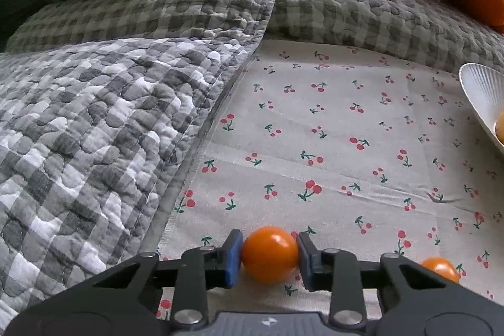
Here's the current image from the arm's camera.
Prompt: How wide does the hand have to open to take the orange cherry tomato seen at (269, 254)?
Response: 1.1in

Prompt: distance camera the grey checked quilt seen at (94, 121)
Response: 5.8in

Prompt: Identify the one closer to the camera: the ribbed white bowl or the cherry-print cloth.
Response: the cherry-print cloth

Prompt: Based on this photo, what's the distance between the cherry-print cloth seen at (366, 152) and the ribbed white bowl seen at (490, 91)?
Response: 9.1in

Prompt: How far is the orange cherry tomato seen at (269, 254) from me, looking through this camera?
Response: 5.0in

